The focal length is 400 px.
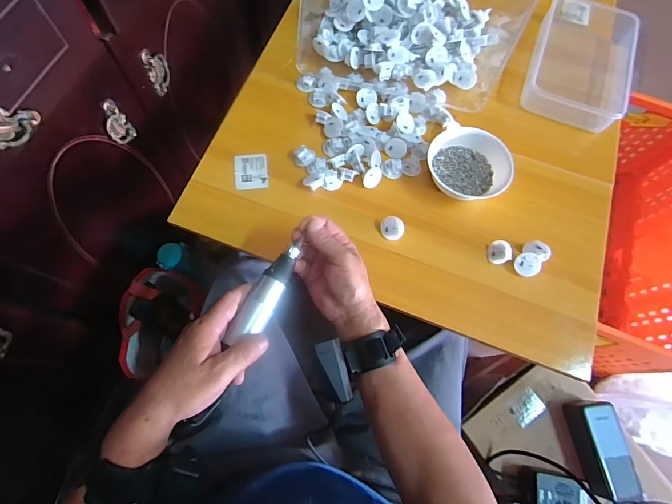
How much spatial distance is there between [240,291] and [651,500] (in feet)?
2.170

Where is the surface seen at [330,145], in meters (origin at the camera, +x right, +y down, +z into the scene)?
(-0.010, -0.166, 0.599)

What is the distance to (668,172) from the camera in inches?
38.99

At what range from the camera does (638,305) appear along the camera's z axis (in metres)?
0.932

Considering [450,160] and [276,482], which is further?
[450,160]

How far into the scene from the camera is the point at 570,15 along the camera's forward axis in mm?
724

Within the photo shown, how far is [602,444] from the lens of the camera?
62.3cm

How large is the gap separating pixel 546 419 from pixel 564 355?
0.195 metres

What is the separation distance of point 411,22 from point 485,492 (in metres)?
0.617

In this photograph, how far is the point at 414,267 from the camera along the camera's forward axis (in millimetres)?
566

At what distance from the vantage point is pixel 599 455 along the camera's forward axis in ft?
2.032

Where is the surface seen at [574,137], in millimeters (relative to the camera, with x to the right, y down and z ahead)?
(380, -187, 655)

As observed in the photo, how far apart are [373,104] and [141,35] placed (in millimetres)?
355

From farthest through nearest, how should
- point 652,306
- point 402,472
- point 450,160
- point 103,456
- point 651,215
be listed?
point 651,215
point 652,306
point 450,160
point 402,472
point 103,456

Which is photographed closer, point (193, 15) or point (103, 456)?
point (103, 456)

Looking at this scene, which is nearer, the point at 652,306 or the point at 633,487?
the point at 633,487

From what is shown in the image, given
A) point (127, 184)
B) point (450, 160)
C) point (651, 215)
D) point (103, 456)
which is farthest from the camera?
point (651, 215)

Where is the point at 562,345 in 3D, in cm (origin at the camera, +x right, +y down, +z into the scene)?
(29.0, 11.8, 54.4)

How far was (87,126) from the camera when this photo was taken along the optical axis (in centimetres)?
50.5

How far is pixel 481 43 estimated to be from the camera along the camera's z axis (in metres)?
0.617

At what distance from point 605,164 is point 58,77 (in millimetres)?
771

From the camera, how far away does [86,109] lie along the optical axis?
489 millimetres

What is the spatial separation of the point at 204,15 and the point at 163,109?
0.600 feet
